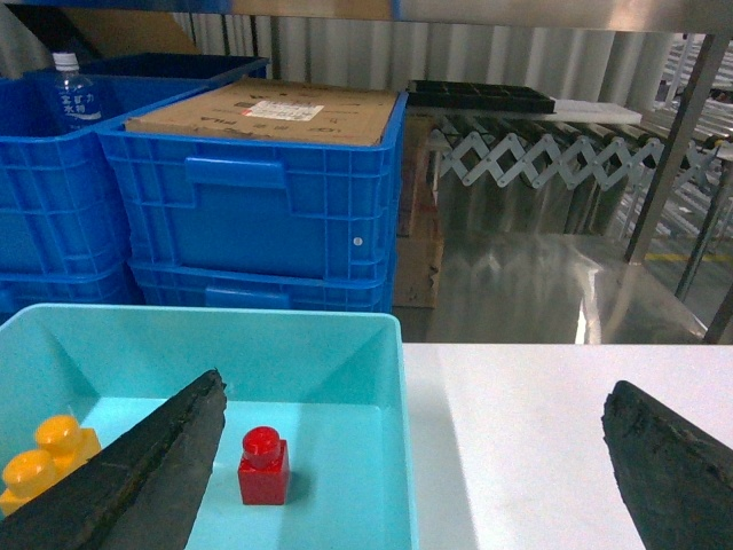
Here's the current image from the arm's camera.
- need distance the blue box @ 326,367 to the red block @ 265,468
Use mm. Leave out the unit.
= 110
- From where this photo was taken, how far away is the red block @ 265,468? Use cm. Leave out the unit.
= 33.0
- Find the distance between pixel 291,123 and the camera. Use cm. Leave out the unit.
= 60.1
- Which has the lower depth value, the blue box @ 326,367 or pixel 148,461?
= pixel 148,461
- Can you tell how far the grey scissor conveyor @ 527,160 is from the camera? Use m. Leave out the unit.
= 1.393
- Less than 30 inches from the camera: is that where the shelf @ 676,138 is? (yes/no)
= no
